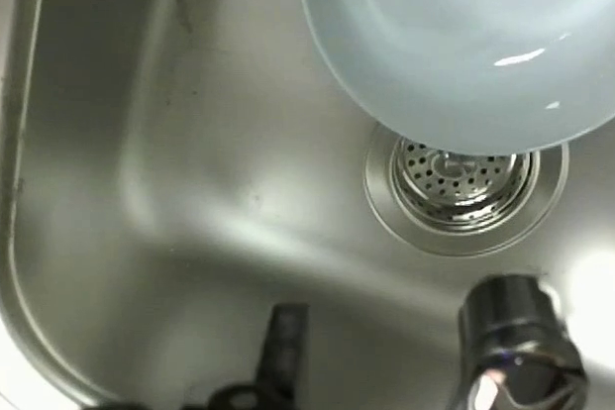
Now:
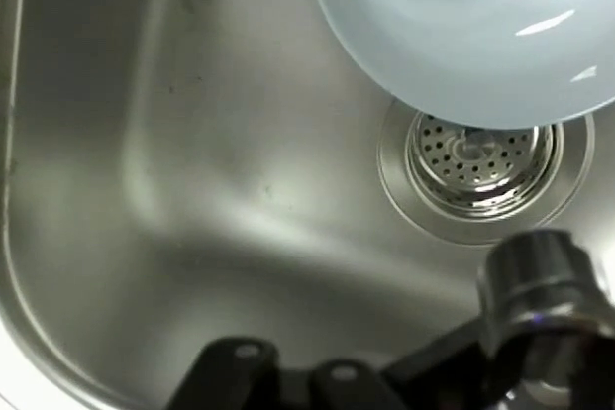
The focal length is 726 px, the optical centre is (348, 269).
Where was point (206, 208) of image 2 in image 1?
[198, 216]
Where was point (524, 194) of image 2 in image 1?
[501, 210]
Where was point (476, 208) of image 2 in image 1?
[456, 222]
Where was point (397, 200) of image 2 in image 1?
[381, 213]
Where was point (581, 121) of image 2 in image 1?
[557, 147]
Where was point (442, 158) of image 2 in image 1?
[424, 173]
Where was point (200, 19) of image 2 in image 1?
[197, 37]
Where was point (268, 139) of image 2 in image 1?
[259, 151]
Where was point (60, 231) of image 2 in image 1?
[61, 240]
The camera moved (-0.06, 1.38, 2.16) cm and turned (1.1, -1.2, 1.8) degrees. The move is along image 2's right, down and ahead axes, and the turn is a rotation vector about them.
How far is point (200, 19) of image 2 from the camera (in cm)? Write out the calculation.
Match in image 1: (197, 37)
Lens distortion: small
Corrected for the turn = (197, 37) rotated by (-1.1, 1.2, -1.8) degrees = (207, 58)
Parallax in y = 58 − 19 = 39 px
Pixels from centre = 58 − 269 = -211 px
Depth = (focal length × move down − pixels from centre × move ahead) / parallax = (726 × 1.38 − (-211) × 2.16) / 39 = (1001.88 − (-455.76)) / 39 = 1457.64 / 39 = 37.4 cm
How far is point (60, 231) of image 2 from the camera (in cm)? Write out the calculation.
Match in image 1: (61, 240)
Lens distortion: small
Corrected for the turn = (61, 240) rotated by (-1.1, 1.2, -1.8) degrees = (78, 263)
Parallax in y = 263 − 231 = 32 px
Pixels from centre = 263 − 269 = -6 px
Depth = (focal length × move down − pixels from centre × move ahead) / parallax = (726 × 1.38 − (-6) × 2.16) / 32 = (1001.88 − (-12.96)) / 32 = 1014.84 / 32 = 31.7 cm
